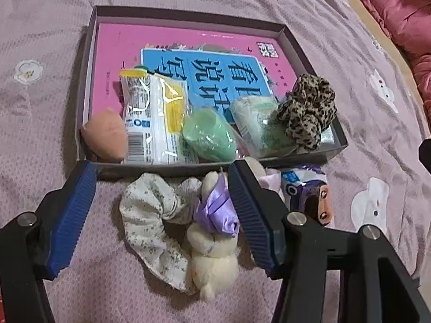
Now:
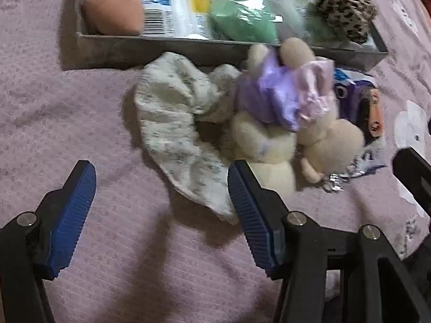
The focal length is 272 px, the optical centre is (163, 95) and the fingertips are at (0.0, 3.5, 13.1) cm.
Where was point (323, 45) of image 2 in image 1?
[278, 154]
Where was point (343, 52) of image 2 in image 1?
[299, 156]
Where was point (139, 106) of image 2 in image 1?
[123, 213]
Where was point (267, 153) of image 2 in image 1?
[212, 251]
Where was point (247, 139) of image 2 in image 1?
[197, 243]
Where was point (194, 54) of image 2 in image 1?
[167, 170]
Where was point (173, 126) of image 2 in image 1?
[147, 228]
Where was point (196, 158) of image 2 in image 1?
[163, 250]
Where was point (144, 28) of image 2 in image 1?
[129, 150]
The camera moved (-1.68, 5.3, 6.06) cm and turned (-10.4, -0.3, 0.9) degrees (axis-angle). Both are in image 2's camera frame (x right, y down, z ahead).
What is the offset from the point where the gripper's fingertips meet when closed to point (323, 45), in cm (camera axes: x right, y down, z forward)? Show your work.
In image 1: (278, 154)
Lens distortion: too large to triangulate
Depth by eye: about 20.4 cm
Right of the camera: about 13.8 cm
Down from the camera: about -4.3 cm
From the fingertips = (right, down, depth) - fingertips = (13.8, -4.3, 20.4) - (0.0, 3.5, 13.1) = (13.8, -7.8, 7.3) cm
Between the fingers? no
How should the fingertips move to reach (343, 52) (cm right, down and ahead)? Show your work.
In image 1: (299, 156)
Lens distortion: too large to triangulate
Depth by eye: about 19.9 cm
Right of the camera: about 15.8 cm
Down from the camera: about -3.8 cm
From the fingertips = (right, down, depth) - fingertips = (15.8, -3.8, 19.9) - (0.0, 3.5, 13.1) = (15.8, -7.3, 6.8) cm
Between the fingers? no
